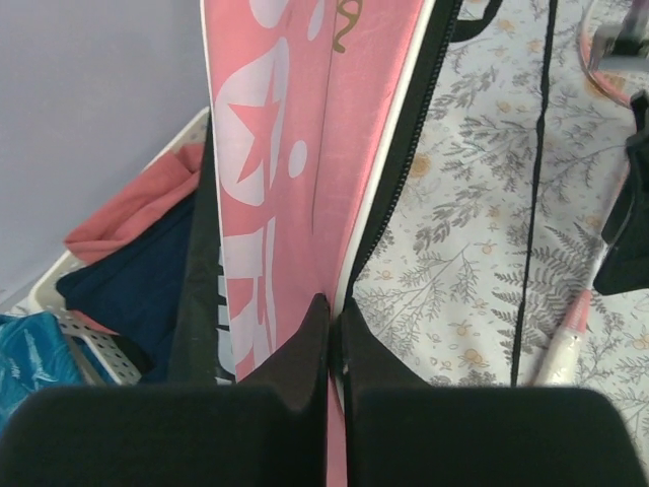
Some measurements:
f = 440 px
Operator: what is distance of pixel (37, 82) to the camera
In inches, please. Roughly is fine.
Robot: 16 inches
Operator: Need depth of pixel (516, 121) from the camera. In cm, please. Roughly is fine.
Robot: 48 centimetres
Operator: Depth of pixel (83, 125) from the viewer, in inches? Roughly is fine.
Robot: 18 inches
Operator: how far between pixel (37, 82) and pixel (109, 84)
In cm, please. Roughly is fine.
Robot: 6 centimetres
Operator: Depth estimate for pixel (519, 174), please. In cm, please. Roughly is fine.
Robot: 46 centimetres
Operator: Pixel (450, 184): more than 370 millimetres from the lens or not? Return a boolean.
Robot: true
